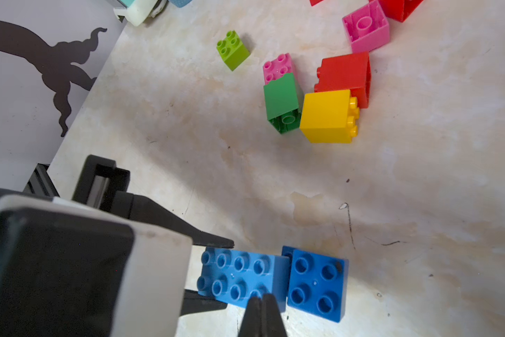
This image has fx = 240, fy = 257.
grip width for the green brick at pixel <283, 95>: 36 mm
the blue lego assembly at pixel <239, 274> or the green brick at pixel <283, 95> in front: the blue lego assembly
